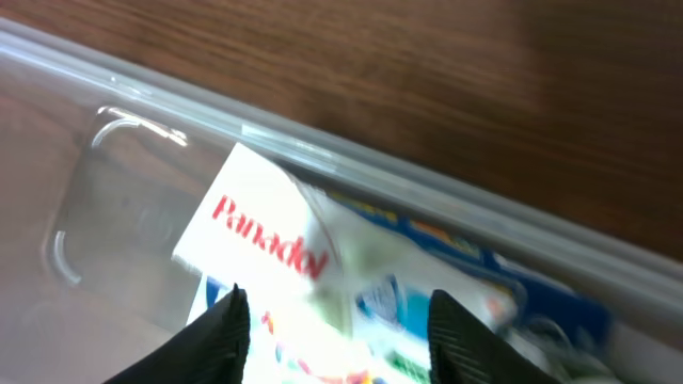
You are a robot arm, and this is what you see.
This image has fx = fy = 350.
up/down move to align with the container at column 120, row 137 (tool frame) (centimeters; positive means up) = 1.6
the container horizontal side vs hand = left
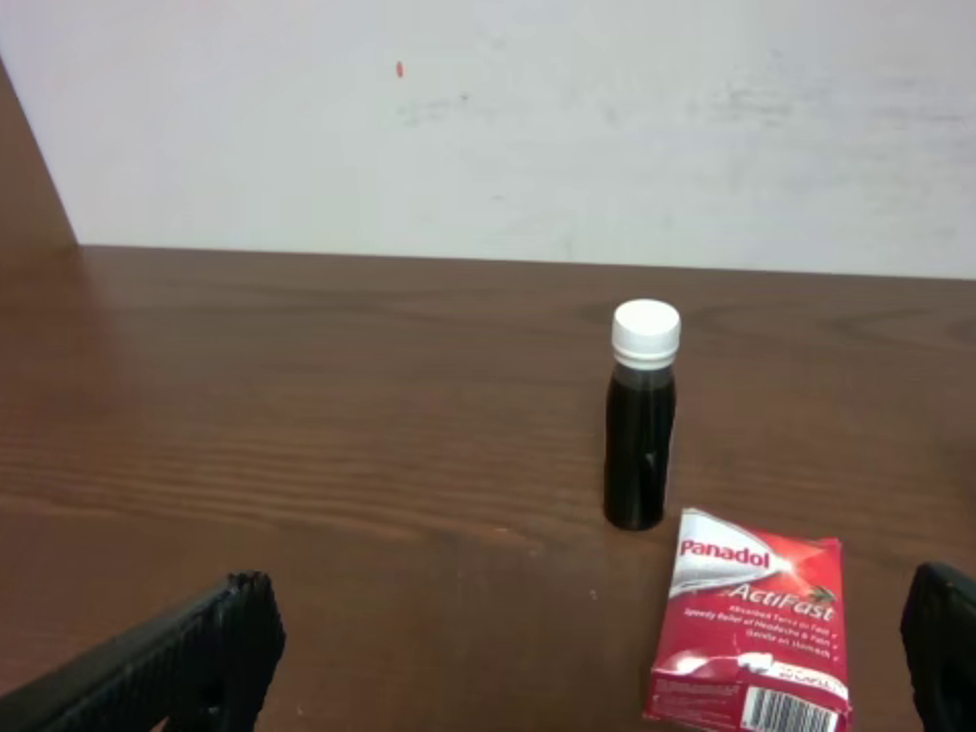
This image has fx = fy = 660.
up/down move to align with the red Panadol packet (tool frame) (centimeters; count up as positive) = -12.5
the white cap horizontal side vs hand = right
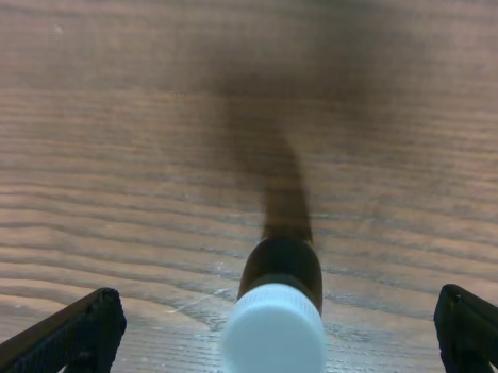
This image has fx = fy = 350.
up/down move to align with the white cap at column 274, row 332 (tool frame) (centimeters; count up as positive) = -0.6
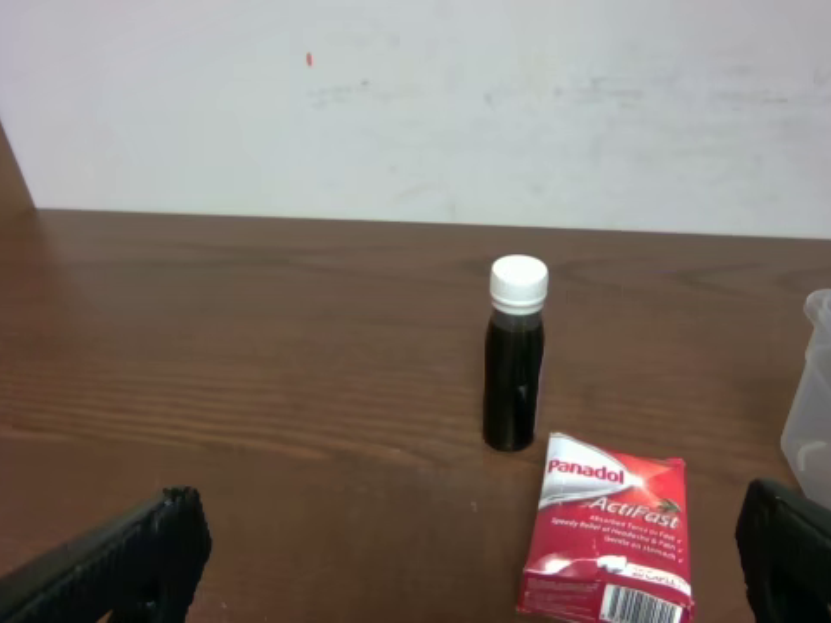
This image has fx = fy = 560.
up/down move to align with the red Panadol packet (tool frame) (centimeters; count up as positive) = -12.5
